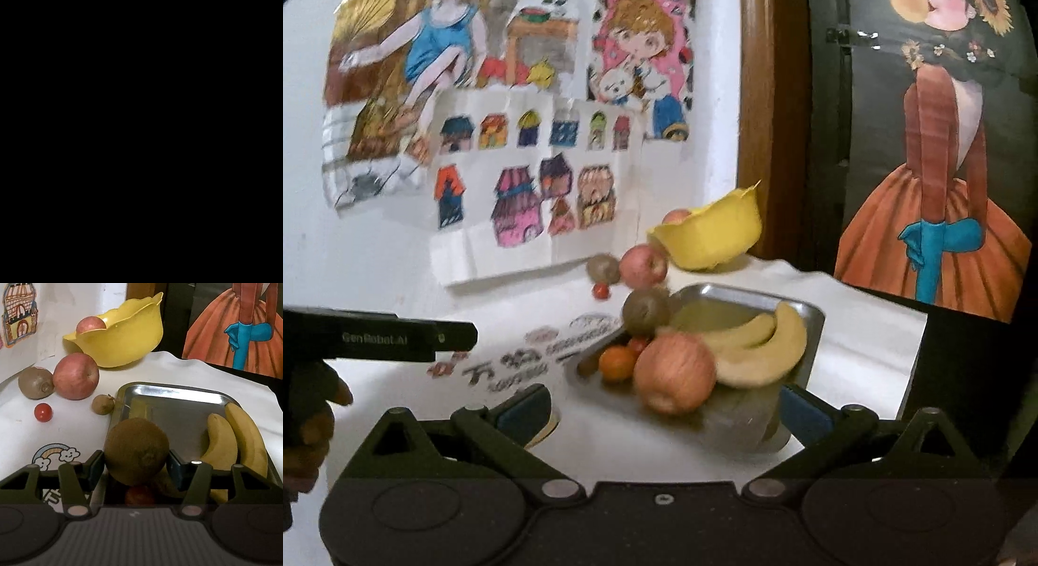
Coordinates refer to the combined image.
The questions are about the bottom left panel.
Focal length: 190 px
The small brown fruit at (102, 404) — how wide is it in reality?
Approximately 1.3 in
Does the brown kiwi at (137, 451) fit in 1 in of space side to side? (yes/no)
No
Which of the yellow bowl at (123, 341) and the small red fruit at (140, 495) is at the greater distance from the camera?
The yellow bowl
